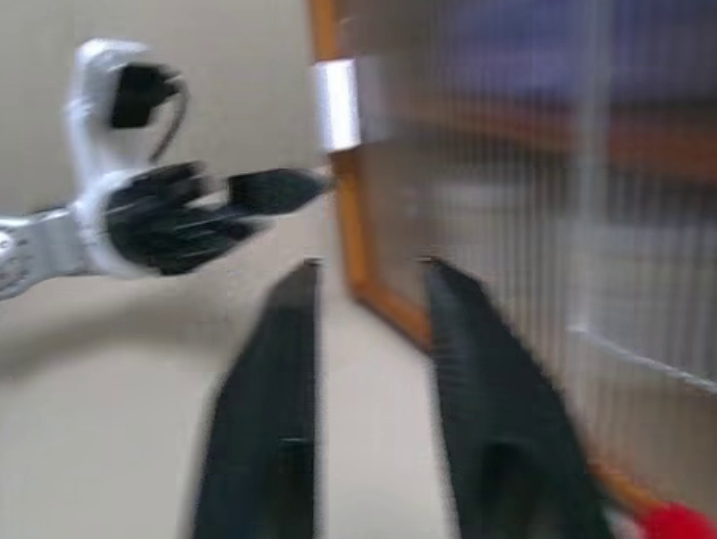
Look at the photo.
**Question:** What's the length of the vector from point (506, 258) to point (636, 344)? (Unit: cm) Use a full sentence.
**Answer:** Measured in 3D, the distance from point (506, 258) to point (636, 344) is 7.7 cm.

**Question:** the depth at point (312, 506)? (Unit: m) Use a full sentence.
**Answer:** The camera is separated from point (312, 506) by 0.072 m.

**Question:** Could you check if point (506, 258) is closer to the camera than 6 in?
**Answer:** no

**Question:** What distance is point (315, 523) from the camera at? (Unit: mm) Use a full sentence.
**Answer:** From the lens, point (315, 523) is about 73 mm away.

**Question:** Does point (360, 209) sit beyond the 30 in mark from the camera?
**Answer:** no

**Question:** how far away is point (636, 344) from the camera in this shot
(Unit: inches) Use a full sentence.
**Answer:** Measured from the camera, point (636, 344) is 10.3 in away.

